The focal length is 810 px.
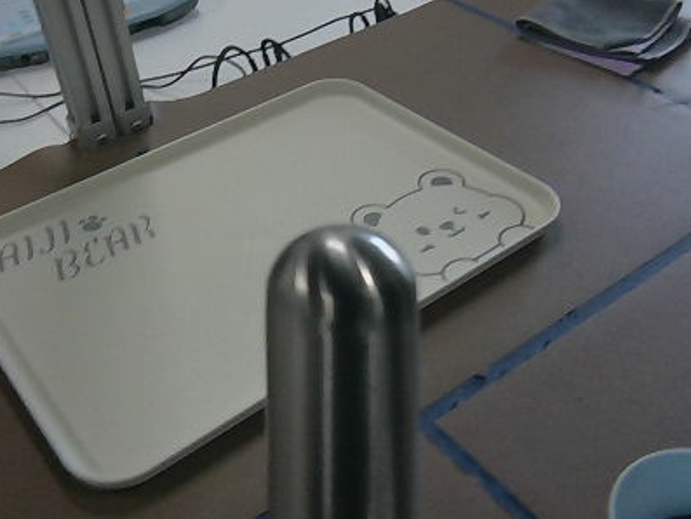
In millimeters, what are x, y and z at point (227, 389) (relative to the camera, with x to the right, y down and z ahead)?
(-74, 81, 505)

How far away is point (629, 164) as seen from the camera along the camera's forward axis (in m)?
0.69

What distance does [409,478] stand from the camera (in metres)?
0.11

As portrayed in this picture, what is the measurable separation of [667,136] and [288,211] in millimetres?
338

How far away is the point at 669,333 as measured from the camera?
53.7 cm

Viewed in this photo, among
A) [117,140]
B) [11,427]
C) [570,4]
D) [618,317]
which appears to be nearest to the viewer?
[11,427]

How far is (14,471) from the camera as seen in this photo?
461 millimetres

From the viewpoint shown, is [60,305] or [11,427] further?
[60,305]

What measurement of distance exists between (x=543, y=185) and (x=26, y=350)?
0.41 meters

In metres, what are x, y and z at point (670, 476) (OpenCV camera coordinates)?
(0.144, 0.096, 0.376)

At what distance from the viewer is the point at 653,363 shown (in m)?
0.52

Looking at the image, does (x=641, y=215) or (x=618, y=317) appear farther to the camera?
(x=641, y=215)

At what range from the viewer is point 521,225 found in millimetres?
627

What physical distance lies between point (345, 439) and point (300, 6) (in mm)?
1205

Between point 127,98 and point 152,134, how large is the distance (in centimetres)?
4.2

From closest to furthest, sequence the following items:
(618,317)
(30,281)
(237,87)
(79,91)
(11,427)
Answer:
1. (11,427)
2. (618,317)
3. (30,281)
4. (79,91)
5. (237,87)

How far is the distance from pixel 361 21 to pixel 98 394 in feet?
2.68

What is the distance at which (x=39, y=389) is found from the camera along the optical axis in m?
0.51

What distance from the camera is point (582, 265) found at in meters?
0.59

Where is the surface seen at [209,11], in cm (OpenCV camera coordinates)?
(-21.0, -38.5, 123.0)

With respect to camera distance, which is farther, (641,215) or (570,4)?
(570,4)

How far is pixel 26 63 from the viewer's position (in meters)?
1.14

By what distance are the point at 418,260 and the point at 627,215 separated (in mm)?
169
